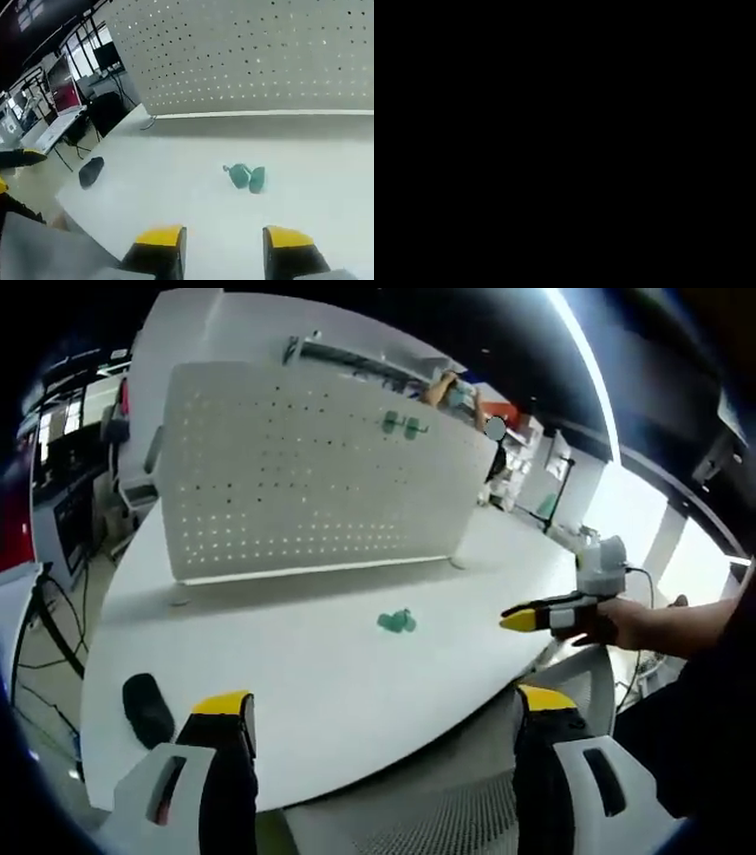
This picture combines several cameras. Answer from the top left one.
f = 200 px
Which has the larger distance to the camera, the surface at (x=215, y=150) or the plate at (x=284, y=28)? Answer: The surface at (x=215, y=150)
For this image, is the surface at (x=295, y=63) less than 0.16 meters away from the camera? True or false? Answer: False
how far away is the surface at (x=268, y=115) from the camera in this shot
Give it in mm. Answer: 394 millimeters
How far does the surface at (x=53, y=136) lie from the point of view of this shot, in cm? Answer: 64.0 centimeters
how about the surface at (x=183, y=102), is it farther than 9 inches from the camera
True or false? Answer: True
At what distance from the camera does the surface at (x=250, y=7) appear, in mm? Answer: 266 millimeters
